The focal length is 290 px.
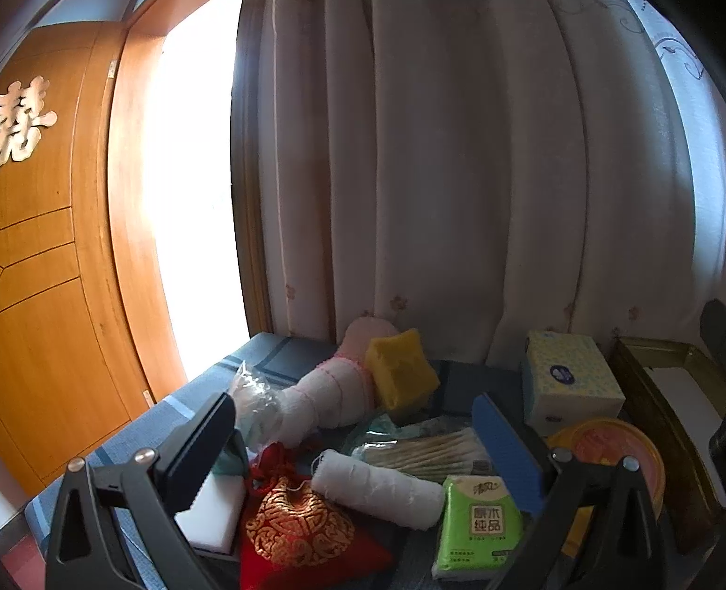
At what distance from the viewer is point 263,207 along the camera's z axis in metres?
0.401

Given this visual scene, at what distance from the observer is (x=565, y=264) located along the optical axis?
0.251 meters

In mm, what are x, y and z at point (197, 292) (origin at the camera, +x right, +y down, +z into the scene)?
(-634, -19, 971)

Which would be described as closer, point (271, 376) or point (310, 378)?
point (310, 378)

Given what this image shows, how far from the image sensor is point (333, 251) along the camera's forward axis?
31.5 centimetres

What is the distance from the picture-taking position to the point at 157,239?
91.8cm

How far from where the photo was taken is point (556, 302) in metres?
0.270

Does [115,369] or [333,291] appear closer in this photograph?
[333,291]

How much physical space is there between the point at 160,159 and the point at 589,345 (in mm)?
1306

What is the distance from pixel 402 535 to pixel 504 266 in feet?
0.870

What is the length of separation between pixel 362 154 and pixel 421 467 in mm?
277

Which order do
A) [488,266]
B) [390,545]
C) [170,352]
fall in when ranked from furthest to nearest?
1. [170,352]
2. [488,266]
3. [390,545]

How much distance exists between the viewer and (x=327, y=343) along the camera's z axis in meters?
0.376

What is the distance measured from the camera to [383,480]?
0.143m

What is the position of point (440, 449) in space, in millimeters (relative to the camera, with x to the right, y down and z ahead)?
(56, 107, 174)

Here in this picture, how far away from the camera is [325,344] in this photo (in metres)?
0.372

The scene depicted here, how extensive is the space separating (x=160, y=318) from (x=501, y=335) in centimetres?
119.8

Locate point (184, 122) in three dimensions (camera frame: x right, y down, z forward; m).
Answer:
(-0.606, -0.612, 0.715)

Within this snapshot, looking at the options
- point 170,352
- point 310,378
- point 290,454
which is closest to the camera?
point 290,454

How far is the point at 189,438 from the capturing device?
0.065m

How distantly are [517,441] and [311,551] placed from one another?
0.113 metres

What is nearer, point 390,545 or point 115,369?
point 390,545

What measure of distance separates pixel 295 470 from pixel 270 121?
42.8 centimetres
